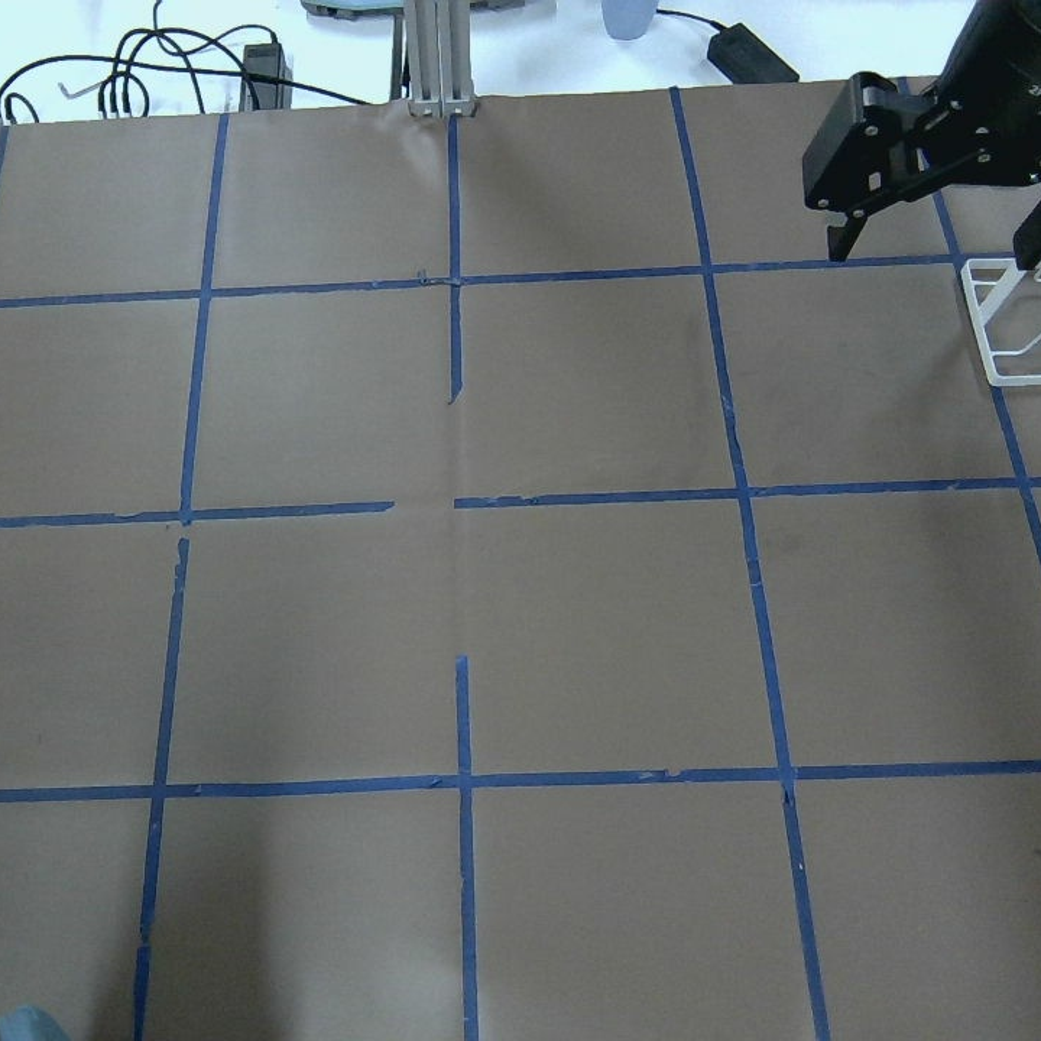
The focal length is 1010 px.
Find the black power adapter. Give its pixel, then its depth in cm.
(735, 52), 116.8 cm
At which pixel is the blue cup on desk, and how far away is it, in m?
(623, 19), 1.184 m
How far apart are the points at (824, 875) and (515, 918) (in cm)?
23.1
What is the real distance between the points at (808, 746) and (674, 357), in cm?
36.7
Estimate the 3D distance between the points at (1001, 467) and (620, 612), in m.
0.356
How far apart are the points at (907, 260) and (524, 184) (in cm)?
37.8
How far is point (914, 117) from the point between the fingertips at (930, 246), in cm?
10.3
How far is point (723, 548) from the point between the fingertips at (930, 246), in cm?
38.3
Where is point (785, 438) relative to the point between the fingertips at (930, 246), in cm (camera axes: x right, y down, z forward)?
6.0, 6.6, 38.7
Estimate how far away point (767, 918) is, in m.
0.735
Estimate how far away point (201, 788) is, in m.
0.796
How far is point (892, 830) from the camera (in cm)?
75.1
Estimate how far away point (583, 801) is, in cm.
77.5
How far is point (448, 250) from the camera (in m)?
0.997
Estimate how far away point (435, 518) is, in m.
0.878
